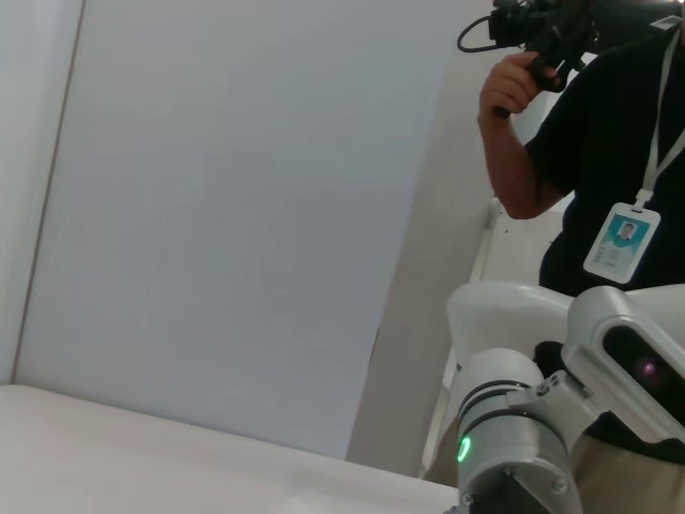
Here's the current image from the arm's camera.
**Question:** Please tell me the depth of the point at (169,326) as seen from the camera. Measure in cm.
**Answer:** 77.0

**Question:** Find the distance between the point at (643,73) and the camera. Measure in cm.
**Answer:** 73.2

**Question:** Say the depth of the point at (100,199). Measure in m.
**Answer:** 0.742

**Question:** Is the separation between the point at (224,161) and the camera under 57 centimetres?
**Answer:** no

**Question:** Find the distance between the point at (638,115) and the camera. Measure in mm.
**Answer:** 728

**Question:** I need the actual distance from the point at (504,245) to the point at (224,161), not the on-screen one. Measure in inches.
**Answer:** 33.7

